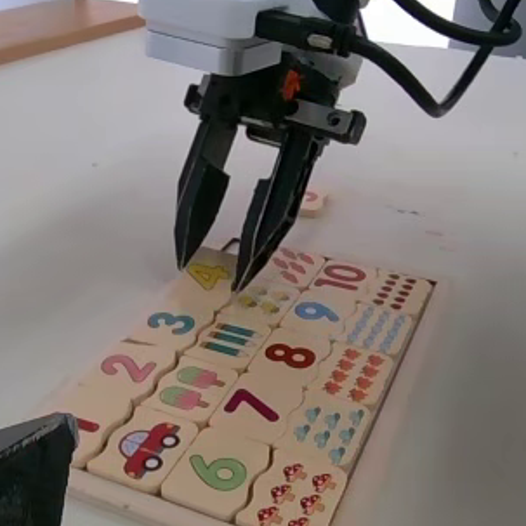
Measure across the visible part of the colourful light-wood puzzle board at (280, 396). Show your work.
Real span: about 11.9 cm
Opposite edges: (124, 339), (393, 437)
Span in the image = sqrt((393 - 124)^2 + (437 - 339)^2) = 286 px
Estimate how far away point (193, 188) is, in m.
0.319
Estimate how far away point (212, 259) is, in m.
0.352
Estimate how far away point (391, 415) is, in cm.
26.1
